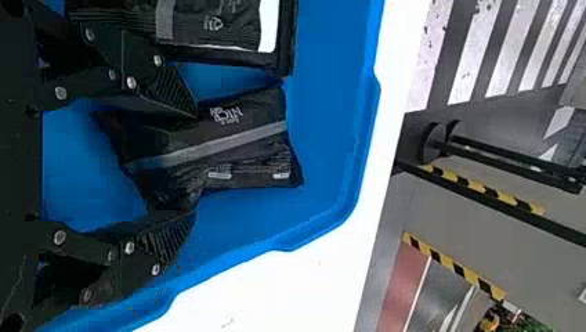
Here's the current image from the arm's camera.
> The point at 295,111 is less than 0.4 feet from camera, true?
No.
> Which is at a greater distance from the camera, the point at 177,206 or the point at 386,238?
point at 386,238
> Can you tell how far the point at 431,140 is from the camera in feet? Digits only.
7.3
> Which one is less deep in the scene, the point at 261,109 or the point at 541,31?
point at 261,109
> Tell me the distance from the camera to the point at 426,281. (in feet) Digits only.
11.9
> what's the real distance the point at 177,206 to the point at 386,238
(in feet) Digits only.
8.0
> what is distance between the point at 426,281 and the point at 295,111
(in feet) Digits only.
13.1
